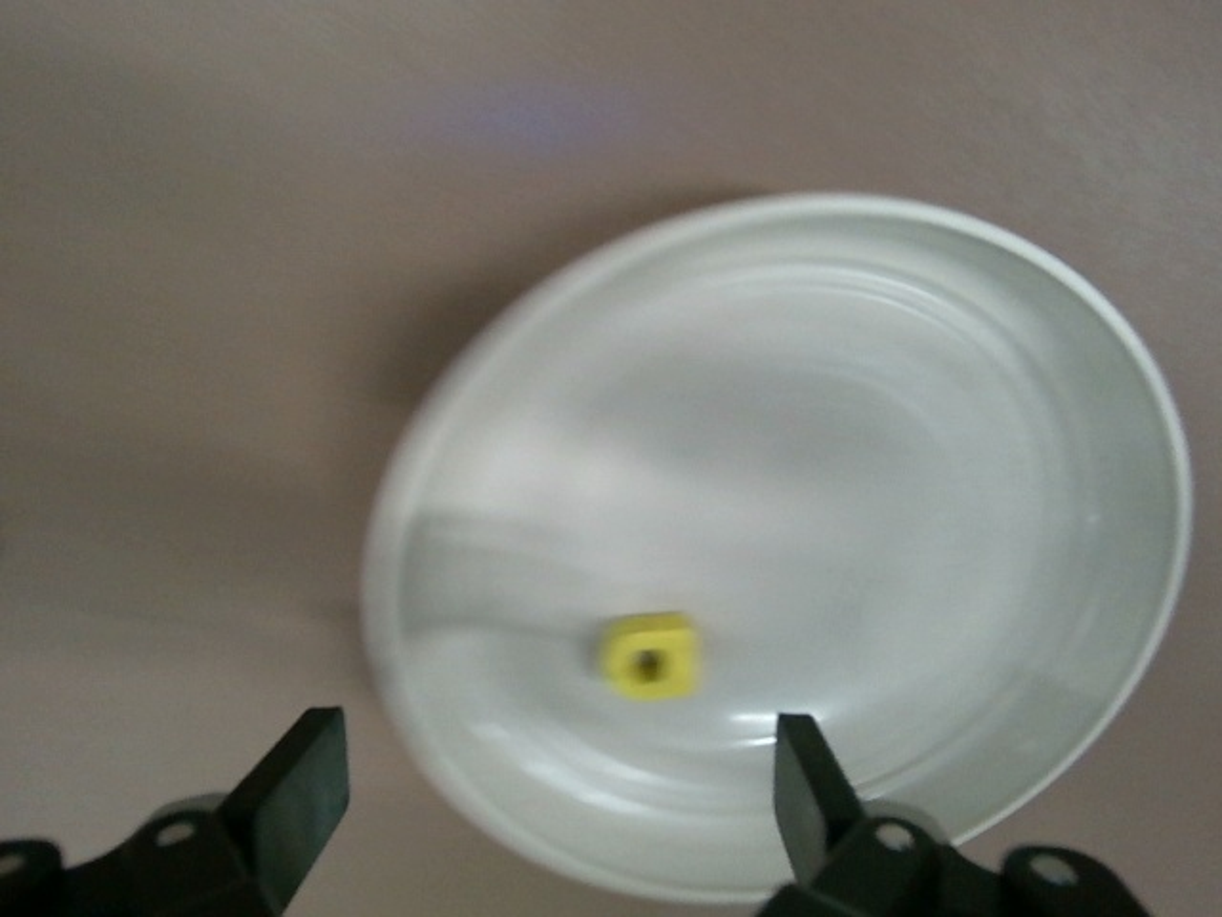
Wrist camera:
* **estimated width of the plate:** 197 millimeters
* **the plate camera distance:** 186 millimeters
